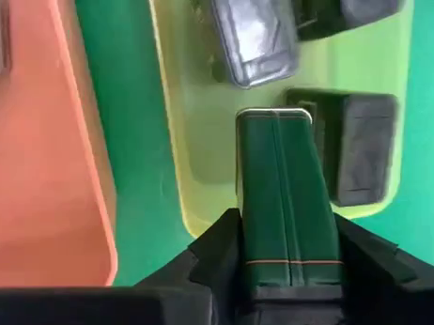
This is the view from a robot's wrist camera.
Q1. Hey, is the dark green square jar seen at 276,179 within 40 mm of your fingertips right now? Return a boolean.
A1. True

